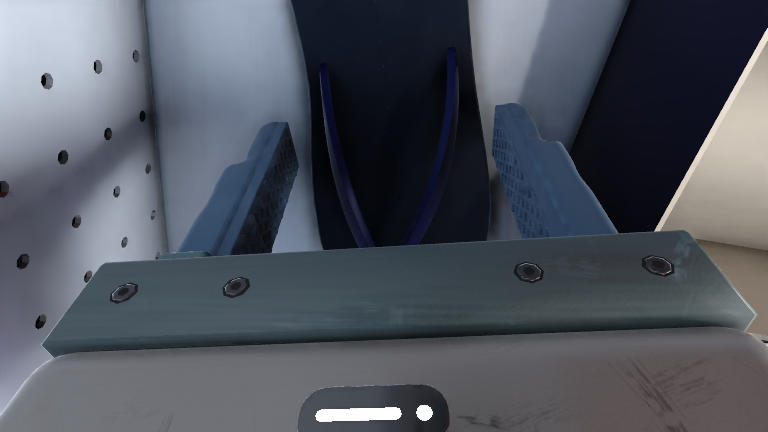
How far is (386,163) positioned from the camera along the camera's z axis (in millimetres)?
183

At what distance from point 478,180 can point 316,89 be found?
7.8cm

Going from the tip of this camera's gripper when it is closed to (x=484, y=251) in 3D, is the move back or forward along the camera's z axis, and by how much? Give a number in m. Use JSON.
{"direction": "back", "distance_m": 0.085}

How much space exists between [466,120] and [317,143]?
0.205ft

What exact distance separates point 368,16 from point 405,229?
0.301ft

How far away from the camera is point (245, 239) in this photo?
0.110 metres

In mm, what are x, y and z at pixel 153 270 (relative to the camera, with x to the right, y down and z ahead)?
(-43, 10, 80)

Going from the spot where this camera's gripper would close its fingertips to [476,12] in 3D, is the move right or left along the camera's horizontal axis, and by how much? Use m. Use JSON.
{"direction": "right", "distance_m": 0.033}

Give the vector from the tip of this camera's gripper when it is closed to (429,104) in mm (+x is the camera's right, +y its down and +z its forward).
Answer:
(15, -15, 10)

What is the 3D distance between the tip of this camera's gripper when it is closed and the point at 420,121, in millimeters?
20

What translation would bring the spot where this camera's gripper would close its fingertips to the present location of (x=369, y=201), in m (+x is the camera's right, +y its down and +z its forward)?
(-0.010, 0.023, 0.032)

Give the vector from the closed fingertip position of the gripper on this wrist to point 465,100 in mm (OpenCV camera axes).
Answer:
(29, -16, 8)

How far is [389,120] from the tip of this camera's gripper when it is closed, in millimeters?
16

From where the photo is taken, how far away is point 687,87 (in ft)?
0.413

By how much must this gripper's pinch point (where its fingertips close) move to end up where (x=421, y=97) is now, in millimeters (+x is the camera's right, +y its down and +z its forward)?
(12, -17, 8)

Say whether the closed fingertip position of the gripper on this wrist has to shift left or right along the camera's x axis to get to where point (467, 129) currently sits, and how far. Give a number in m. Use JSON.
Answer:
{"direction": "right", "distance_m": 0.031}

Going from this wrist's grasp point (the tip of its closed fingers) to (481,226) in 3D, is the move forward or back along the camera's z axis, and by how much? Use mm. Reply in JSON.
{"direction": "forward", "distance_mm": 35}

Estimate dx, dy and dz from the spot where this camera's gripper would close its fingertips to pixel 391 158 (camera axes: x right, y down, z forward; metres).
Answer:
(0.000, 0.005, 0.021)

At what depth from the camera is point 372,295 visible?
0.231ft

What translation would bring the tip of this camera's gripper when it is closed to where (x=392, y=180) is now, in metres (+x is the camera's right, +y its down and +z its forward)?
(0.001, 0.014, 0.026)
